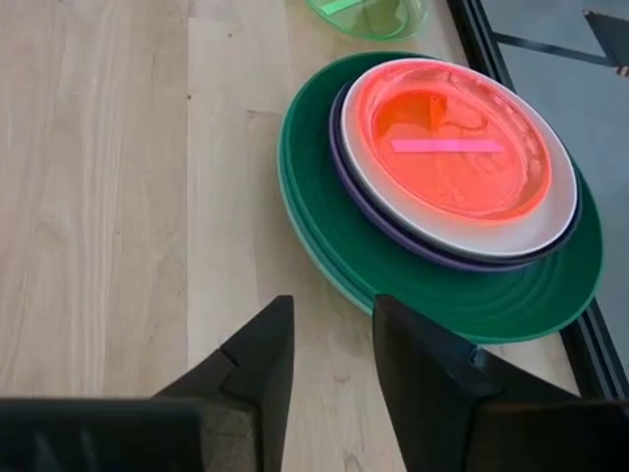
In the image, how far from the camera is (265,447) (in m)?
0.07

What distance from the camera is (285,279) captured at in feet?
0.99

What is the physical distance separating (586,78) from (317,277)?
2.62 metres

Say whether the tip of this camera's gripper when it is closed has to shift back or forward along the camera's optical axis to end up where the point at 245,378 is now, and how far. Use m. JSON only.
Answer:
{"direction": "back", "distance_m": 0.046}

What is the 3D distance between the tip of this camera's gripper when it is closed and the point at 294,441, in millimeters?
184

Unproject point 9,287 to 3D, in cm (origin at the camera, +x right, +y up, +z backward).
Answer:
(-18.1, -3.1, -23.9)

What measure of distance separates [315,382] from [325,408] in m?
0.02

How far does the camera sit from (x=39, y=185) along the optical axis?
27.0cm

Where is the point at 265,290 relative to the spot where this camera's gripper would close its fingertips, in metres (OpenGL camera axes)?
(-0.038, -0.019, -0.183)

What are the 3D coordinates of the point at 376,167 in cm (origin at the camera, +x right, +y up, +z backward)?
(4.1, 4.6, -29.1)

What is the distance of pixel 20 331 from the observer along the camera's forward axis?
232mm

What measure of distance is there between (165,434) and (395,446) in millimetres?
278

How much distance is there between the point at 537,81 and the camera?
2.17 metres

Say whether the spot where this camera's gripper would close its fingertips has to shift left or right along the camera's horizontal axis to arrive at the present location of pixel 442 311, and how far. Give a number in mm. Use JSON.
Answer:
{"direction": "right", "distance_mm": 76}

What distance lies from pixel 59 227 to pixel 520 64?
2.43 metres

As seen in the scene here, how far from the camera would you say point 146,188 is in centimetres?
29.5

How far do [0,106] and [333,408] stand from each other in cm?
30.9

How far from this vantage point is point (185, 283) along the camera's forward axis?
0.28 m

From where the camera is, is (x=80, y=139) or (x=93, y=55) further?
(x=93, y=55)

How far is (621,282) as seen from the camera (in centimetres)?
172.3

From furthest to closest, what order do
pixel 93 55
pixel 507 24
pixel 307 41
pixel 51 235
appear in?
1. pixel 507 24
2. pixel 307 41
3. pixel 93 55
4. pixel 51 235

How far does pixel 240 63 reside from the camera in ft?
1.23

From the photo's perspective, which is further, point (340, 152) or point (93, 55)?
point (93, 55)

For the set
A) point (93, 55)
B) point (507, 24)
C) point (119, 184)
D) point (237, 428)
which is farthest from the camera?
point (507, 24)

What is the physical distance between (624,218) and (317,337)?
6.878ft

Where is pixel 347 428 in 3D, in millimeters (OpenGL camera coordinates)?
(21, -123, -272)

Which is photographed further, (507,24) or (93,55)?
(507,24)
